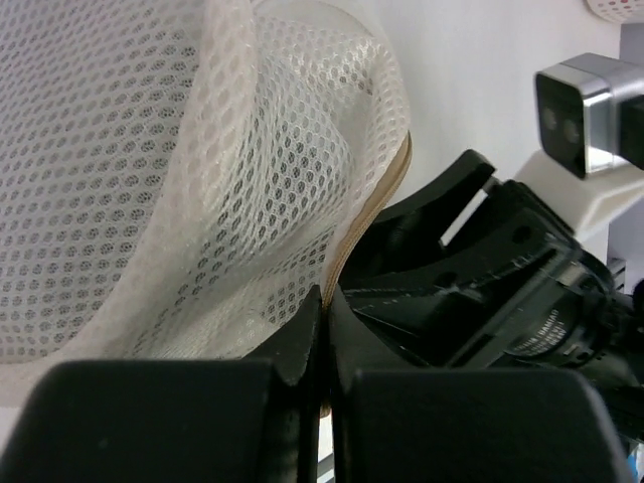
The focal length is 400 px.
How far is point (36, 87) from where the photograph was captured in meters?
0.17

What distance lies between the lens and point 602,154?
0.16 meters

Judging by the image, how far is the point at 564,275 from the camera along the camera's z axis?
0.15 m

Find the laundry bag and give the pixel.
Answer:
(151,181)

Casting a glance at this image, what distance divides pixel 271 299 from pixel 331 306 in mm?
62

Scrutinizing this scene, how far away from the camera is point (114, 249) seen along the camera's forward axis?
6.27 inches

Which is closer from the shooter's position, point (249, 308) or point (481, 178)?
point (249, 308)

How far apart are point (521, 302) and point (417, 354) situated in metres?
0.05

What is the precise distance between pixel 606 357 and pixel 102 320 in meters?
0.23

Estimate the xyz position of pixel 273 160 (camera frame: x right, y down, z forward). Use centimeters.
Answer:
(-2.3, -3.6, 17.0)

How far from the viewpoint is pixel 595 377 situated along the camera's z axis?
208 mm

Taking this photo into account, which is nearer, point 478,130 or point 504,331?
point 504,331

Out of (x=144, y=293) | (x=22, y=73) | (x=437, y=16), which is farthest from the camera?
(x=437, y=16)

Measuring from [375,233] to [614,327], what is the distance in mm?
128

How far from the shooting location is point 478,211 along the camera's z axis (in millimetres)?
205

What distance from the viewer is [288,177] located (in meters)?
0.17

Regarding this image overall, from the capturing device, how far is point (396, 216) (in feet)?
0.68

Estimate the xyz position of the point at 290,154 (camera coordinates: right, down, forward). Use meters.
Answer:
(-0.016, -0.039, 0.173)
